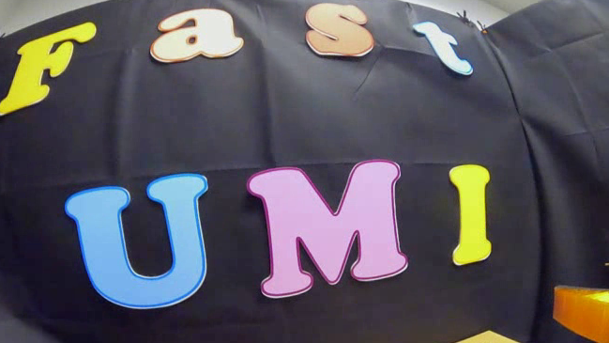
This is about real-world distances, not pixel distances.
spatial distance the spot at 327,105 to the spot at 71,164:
21 inches
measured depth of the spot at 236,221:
21 inches
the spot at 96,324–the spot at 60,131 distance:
19 inches
